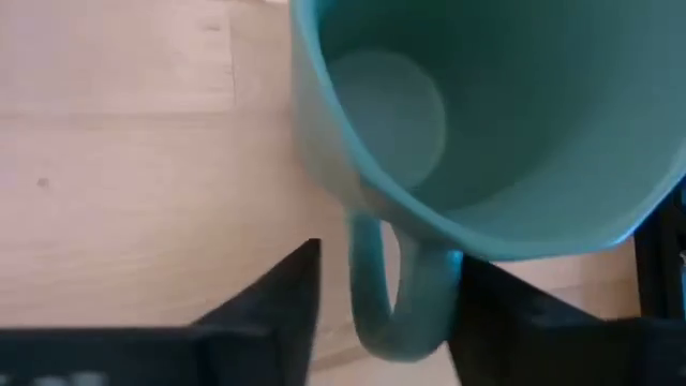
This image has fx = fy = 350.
Q1. For this image, determine the depth of pixel x=311, y=235.
A1. approximately 5.6 inches

Q2. Depth to pixel x=495, y=322, please.
A2. approximately 2.7 inches

Q3. What's the depth of pixel x=190, y=110 in this frame?
A3. approximately 5.3 inches

Q4. At what distance from the camera does pixel x=453, y=108 appear?
A4. approximately 5.6 inches

